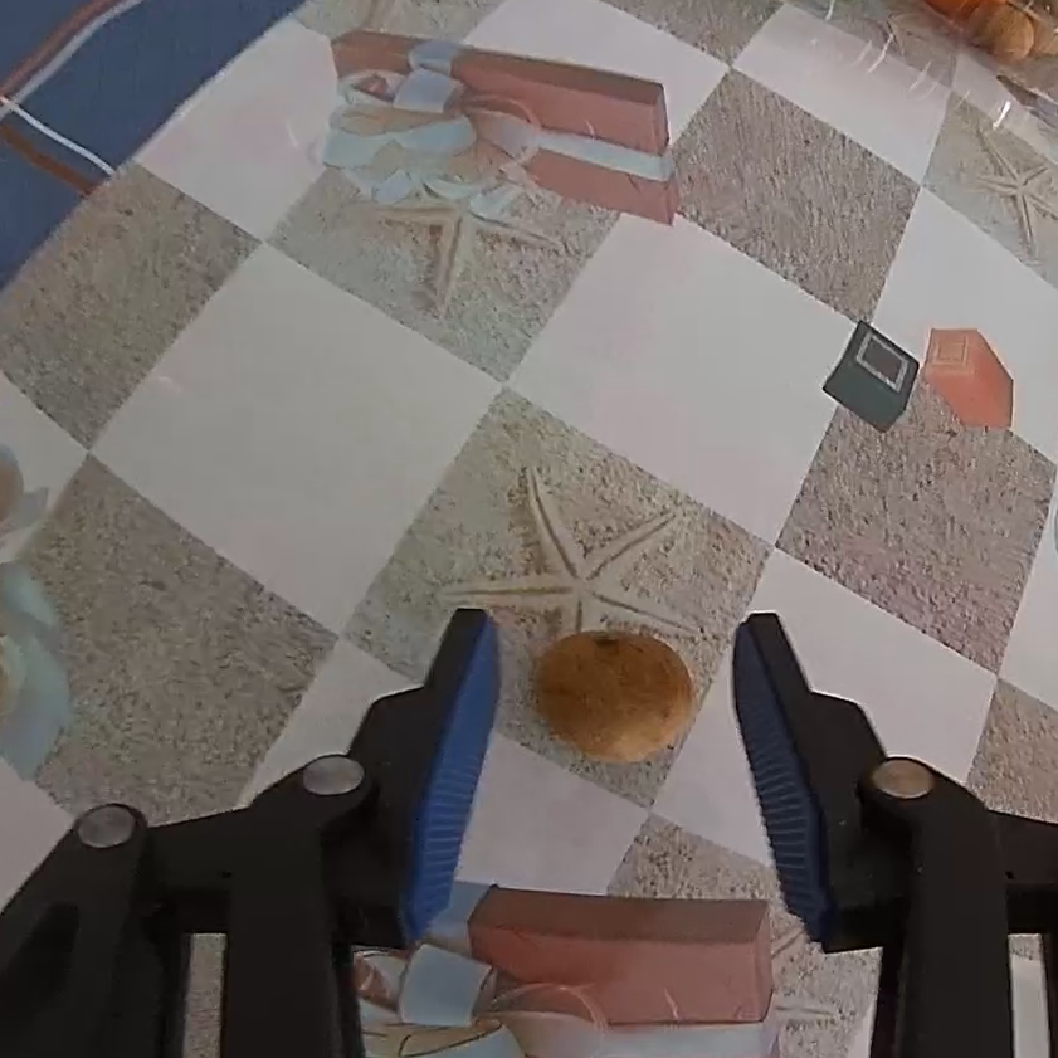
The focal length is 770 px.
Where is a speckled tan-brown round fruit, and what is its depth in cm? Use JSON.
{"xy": [612, 696], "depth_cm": 12.2}
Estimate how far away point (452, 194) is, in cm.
17.5
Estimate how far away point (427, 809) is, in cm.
7.4
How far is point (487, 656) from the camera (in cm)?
11.1
